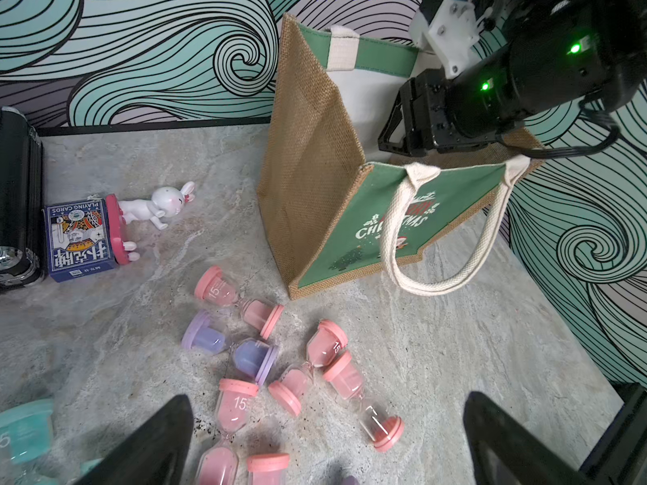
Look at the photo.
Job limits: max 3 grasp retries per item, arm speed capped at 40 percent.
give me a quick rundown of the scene A grey marble-look table holds a group of small sand timers, mostly pink with some purple and teal ones. A green and tan Christmas bag stands open toward the back with a black robot gripper over it, and a small blue box and a white rabbit figure sit to the left. The backdrop is a teal, white and grey swirling wave pattern.
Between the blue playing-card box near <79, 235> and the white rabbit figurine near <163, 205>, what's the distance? 9.4 cm.
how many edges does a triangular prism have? A triangular prism has 9 edges.
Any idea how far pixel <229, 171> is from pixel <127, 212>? 16.3 cm.
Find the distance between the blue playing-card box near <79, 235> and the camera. 32.6 cm.
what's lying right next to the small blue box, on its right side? a white rabbit figurine
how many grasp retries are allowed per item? Up to 3 grasp retries are allowed per item.
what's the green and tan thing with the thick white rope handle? a Christmas gift bag
